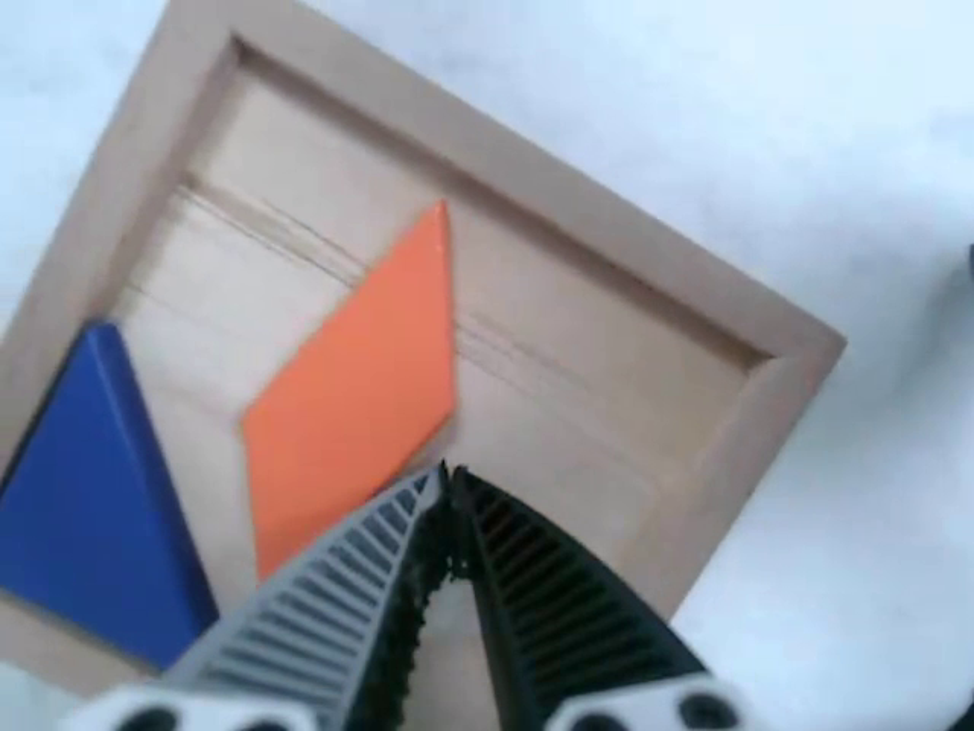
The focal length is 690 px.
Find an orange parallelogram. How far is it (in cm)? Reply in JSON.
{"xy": [358, 402], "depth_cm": 12.1}
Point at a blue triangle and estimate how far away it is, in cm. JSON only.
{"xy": [84, 510], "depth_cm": 11.9}
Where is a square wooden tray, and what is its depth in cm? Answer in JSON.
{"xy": [716, 326], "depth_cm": 11.6}
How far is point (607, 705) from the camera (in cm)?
7.3
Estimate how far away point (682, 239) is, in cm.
11.3
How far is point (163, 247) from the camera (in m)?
0.118
